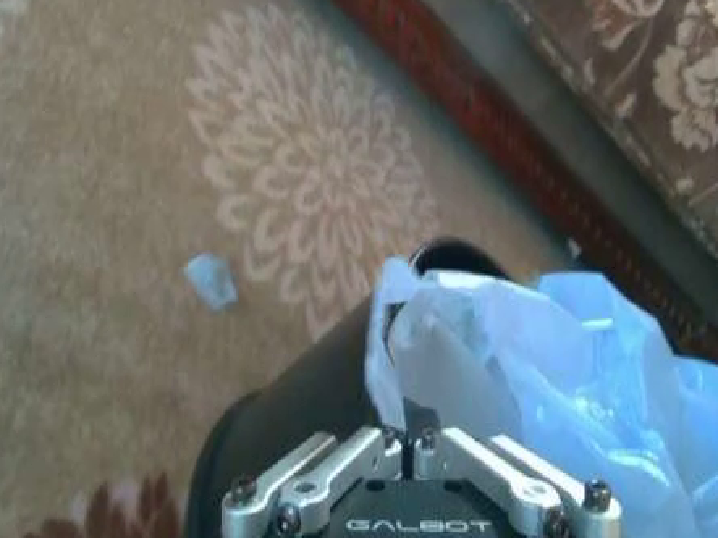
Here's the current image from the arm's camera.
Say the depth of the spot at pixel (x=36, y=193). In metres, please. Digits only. 0.476
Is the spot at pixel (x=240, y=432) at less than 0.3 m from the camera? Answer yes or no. no
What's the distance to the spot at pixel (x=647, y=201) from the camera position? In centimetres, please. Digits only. 99.5
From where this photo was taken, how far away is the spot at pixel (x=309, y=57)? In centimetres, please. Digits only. 80.8
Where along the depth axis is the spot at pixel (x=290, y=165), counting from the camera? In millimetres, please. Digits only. 700
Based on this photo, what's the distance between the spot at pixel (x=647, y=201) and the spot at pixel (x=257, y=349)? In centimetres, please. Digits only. 80.8
